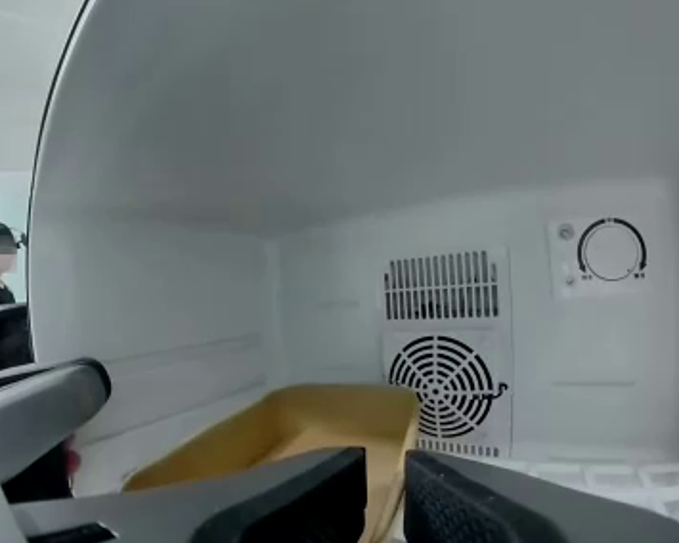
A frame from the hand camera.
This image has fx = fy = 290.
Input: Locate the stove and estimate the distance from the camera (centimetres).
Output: I can't see the stove here.
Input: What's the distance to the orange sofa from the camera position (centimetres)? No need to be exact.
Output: I can't tell, because I don't see any orange sofa.
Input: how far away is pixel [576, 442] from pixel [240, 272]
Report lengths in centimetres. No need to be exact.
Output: Close to 32 cm.
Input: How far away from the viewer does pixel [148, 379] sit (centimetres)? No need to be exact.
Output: Around 19 cm.
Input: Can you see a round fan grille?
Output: Yep.
